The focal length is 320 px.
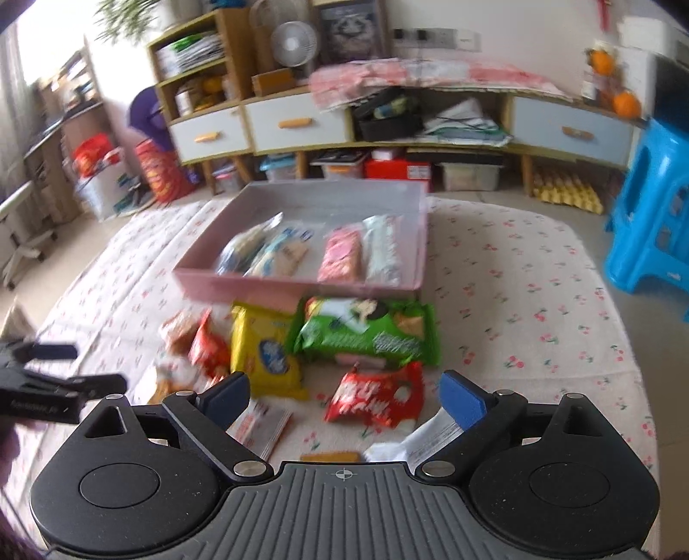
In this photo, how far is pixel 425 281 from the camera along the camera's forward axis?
0.318m

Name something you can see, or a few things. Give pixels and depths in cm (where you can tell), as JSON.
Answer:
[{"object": "leaflet", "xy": [259, 426], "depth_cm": 21.8}, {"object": "green pack", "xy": [370, 334], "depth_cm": 23.1}, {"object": "blue plastic stool", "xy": [650, 223]}, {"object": "pink box", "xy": [267, 282], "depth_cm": 28.1}, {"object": "yellow pack", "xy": [263, 348], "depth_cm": 24.4}]

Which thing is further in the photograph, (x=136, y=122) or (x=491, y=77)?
(x=136, y=122)

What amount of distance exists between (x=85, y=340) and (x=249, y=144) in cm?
101.6

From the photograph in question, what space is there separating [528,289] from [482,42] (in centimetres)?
114.0

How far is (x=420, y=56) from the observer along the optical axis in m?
0.922

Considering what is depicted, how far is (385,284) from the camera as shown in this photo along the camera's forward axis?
25.7 cm

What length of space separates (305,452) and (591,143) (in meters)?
1.192

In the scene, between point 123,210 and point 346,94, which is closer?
point 346,94

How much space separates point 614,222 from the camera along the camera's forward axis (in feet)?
2.311

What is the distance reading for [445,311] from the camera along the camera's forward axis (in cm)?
28.8

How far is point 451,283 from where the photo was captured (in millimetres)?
312

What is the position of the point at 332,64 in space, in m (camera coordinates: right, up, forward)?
(-0.051, 0.913, 1.024)

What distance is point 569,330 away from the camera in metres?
0.247

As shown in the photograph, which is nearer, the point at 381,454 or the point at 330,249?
the point at 381,454

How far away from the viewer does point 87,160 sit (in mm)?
1229

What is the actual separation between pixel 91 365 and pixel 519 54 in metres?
1.480

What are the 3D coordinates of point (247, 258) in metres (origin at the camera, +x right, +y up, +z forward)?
(-0.112, 0.044, 0.356)
